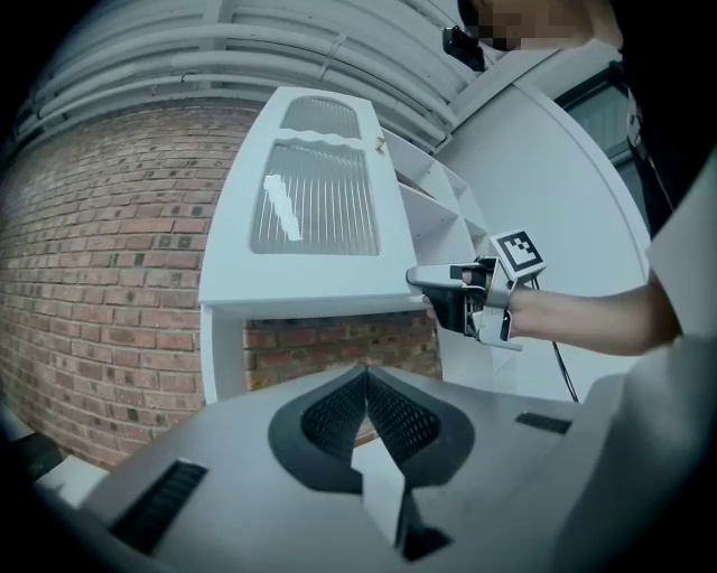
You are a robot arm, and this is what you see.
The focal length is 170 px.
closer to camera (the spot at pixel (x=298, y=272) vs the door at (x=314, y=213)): spot at pixel (x=298, y=272)
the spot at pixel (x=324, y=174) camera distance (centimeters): 27.8
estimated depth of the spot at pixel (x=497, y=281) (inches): 6.7
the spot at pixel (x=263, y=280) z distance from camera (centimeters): 19.0
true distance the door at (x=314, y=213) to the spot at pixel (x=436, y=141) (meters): 1.466
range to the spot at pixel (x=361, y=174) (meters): 0.299
